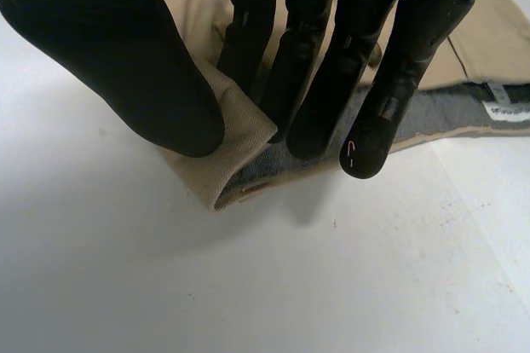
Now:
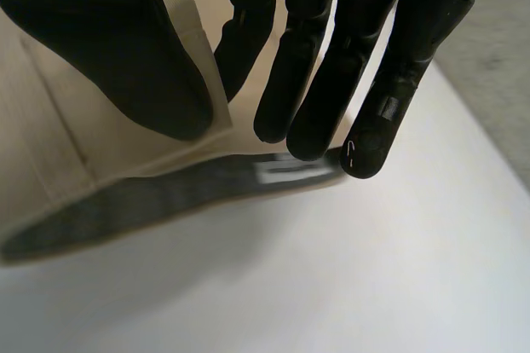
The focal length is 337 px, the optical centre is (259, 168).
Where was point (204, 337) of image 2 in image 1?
out of view
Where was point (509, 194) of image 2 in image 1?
out of view
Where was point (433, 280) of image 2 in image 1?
out of view
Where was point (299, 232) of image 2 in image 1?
[506, 259]
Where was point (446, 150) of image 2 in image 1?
out of view
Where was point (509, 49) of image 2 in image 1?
out of view
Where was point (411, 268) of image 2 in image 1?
out of view
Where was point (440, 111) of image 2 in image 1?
out of view
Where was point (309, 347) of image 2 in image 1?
out of view
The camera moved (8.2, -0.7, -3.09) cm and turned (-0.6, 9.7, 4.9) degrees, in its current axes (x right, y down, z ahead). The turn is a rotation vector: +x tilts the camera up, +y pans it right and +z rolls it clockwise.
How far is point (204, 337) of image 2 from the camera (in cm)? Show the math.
Same point in image 1: out of view, so can't triangulate
Depth by eye ≈ 17.6 cm
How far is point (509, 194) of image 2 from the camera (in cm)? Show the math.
Same point in image 1: out of view, so can't triangulate
Depth by eye ≈ 52.3 cm
